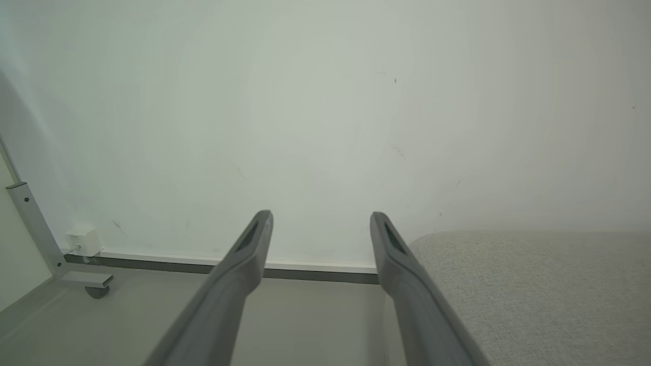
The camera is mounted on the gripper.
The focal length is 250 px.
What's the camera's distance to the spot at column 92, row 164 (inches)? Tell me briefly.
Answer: In camera coordinates, the spot at column 92, row 164 has a depth of 29.2 inches.
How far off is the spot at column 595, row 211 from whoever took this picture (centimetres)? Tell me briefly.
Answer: The spot at column 595, row 211 lies at roughly 62.7 centimetres from the camera.
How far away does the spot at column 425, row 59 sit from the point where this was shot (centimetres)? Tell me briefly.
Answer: The camera is separated from the spot at column 425, row 59 by 53.7 centimetres.
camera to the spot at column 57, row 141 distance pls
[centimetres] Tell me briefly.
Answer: The spot at column 57, row 141 sits 72.3 centimetres from the camera.
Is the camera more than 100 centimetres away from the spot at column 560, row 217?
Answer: no
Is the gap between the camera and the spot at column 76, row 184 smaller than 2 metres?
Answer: yes
